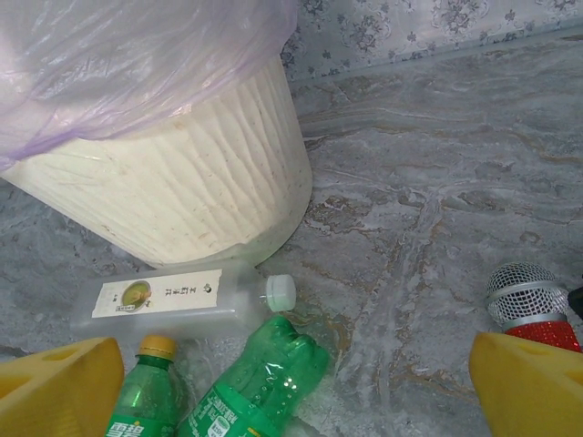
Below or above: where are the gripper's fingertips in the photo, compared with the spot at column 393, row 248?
below
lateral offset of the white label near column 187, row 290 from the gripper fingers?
left: 3.5 inches
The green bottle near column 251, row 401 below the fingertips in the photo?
yes
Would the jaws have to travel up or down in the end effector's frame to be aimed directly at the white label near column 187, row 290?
down
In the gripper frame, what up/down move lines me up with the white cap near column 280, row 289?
down: 4.1 inches
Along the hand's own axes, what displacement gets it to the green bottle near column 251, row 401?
left: 1.1 inches, down: 5.4 inches and forward: 3.6 inches
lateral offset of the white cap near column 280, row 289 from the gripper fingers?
left: 0.4 inches
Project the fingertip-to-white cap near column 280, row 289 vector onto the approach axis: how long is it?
6.7 inches
